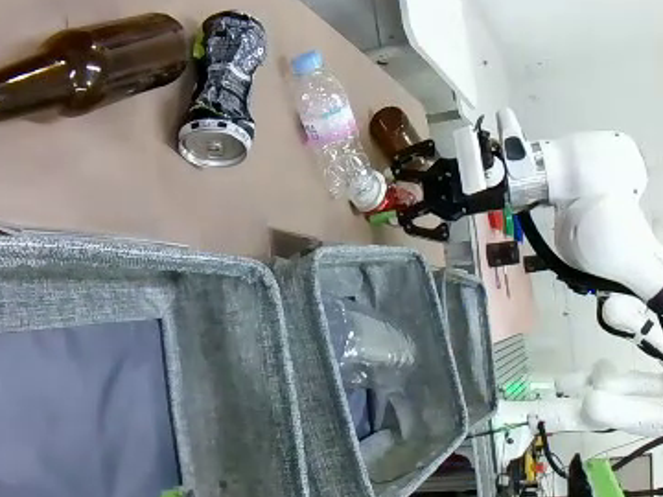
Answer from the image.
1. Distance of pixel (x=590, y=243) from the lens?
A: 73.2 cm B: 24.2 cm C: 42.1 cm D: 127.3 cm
A: 73.2 cm
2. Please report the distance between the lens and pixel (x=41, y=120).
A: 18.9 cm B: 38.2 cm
B: 38.2 cm
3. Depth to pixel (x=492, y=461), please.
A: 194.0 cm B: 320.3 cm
A: 194.0 cm
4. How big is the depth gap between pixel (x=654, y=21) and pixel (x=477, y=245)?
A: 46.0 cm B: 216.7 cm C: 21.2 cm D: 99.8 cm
D: 99.8 cm
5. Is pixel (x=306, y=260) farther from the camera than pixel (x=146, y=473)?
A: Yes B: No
A: Yes
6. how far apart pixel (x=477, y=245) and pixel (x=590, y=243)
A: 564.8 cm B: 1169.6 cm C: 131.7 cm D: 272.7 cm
C: 131.7 cm
